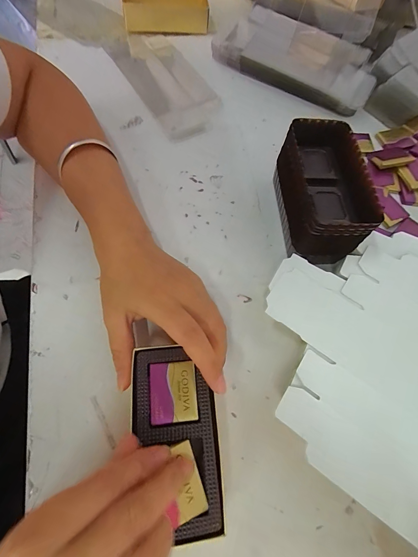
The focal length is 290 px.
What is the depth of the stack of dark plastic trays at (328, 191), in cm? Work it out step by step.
Edge pixels: (327, 120), (328, 265)
Actual size ≈ 13.6 cm
Size in the image = √((328 − 327)² + (265 − 120)²) = 145 px
Depth = focal length × actual size ÷ size in the image = 290 × 13.6 ÷ 145 = 27.2 cm
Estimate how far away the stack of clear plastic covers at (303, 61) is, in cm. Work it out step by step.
Edge pixels: (214, 35), (367, 99)
Actual size ≈ 21.6 cm
Size in the image = √((367 − 214)² + (99 − 35)²) = 166 px
Depth = focal length × actual size ÷ size in the image = 290 × 21.6 ÷ 166 = 37.7 cm
